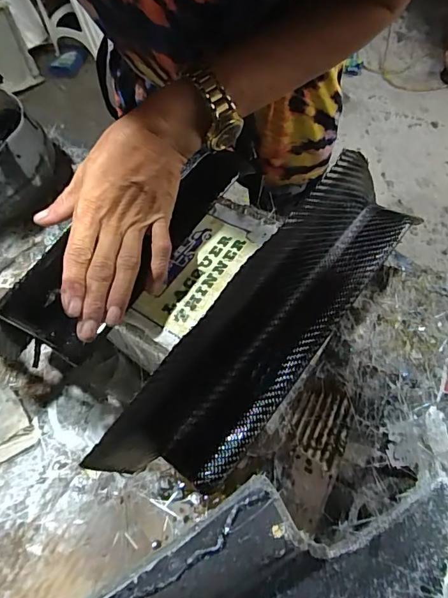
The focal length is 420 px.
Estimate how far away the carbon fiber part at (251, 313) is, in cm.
28.8
